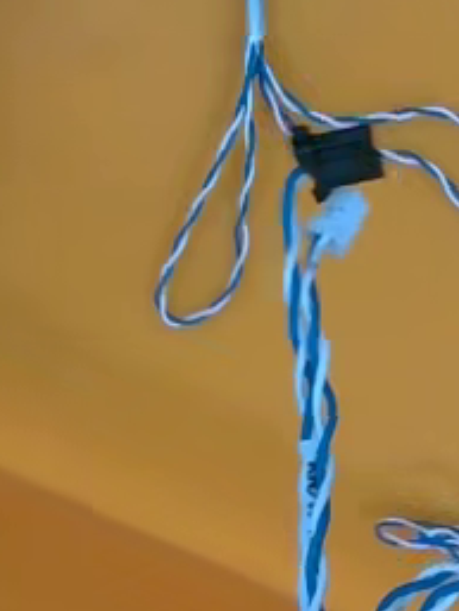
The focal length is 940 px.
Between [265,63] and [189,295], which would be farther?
[189,295]

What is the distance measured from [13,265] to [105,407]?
0.04 metres

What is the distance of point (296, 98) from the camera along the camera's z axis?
219mm

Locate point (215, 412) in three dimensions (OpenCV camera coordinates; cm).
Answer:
(-0.3, 2.8, 25.1)

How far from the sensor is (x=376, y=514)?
0.838ft

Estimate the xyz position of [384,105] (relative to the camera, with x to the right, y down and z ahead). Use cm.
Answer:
(3.6, -4.6, 21.7)

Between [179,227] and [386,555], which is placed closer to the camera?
[179,227]

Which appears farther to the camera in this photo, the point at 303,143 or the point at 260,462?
the point at 260,462

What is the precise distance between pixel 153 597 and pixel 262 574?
3.4cm

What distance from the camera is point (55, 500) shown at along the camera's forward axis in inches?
10.48

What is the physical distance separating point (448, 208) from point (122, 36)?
0.09 m

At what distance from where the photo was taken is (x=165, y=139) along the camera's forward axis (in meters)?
0.23

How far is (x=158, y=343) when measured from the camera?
0.809 ft

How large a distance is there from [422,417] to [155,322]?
7.4 cm

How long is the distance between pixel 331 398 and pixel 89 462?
0.07 m

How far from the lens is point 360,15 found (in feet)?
0.69

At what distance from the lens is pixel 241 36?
21.7cm

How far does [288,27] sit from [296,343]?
0.249ft

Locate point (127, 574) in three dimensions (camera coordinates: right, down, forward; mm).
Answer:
(-27, 72, 255)

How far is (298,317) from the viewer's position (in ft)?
0.77

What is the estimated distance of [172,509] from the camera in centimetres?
26.4
